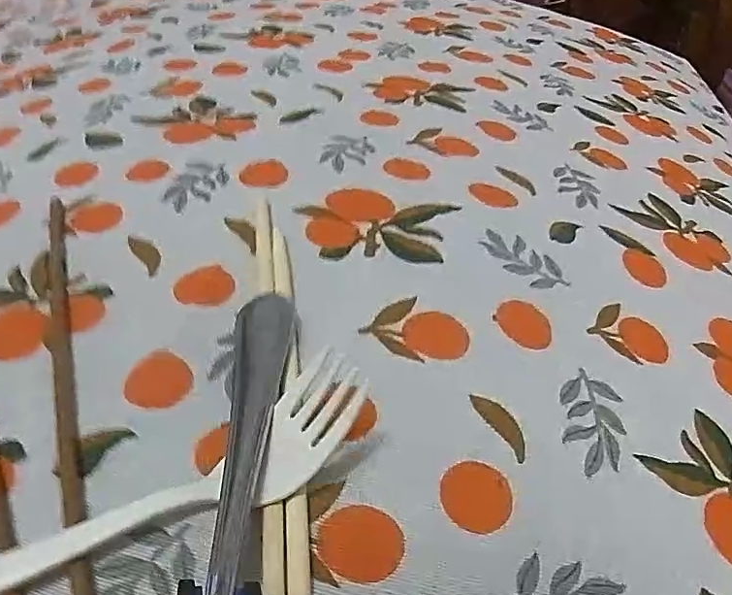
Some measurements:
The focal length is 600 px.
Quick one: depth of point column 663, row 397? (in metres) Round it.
0.19
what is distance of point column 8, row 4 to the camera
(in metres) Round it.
0.54
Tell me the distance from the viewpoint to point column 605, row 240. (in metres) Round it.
0.25
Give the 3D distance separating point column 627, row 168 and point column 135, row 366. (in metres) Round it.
0.27
